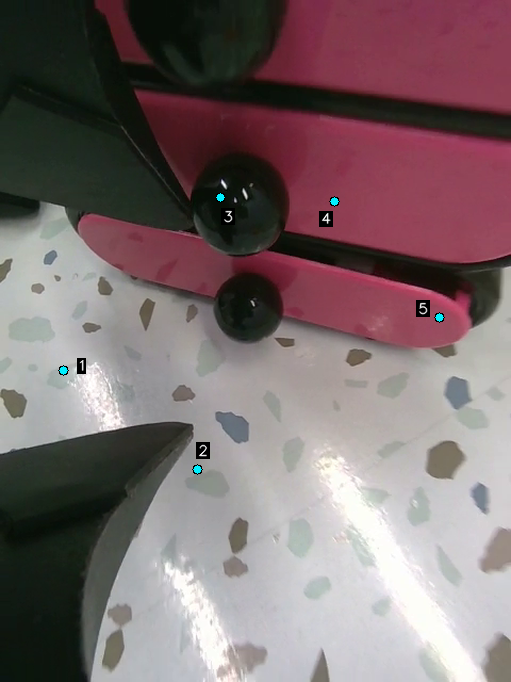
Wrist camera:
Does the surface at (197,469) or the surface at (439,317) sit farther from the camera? the surface at (197,469)
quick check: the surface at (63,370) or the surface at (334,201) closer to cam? the surface at (334,201)
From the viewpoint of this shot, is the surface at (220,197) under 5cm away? no
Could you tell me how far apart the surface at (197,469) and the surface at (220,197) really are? 12.4cm
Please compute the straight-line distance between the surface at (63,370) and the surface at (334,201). 16.2cm
